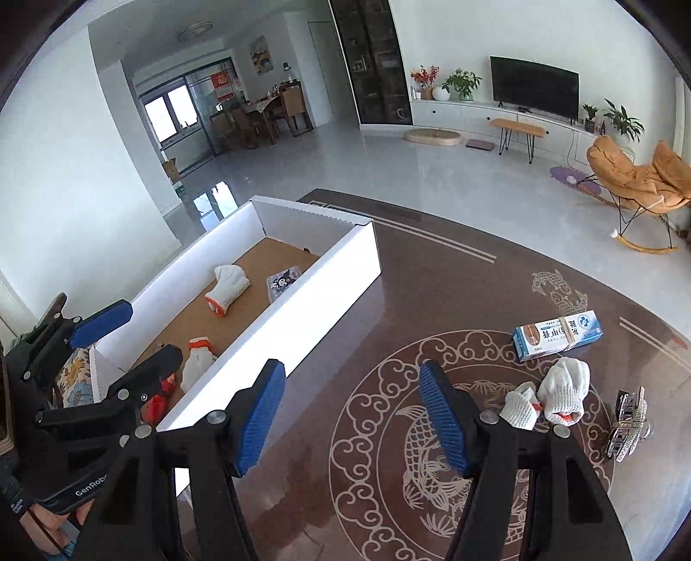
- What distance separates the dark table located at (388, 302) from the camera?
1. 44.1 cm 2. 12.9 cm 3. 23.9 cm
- 1
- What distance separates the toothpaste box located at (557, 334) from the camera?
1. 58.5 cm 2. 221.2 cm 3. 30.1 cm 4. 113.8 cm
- 3
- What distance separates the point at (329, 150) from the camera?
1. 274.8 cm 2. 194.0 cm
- 1
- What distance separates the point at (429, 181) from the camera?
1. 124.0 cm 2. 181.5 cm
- 2
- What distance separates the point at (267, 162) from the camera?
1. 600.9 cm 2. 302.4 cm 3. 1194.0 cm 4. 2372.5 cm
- 2
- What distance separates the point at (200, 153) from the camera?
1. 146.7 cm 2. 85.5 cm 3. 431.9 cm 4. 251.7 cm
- 3
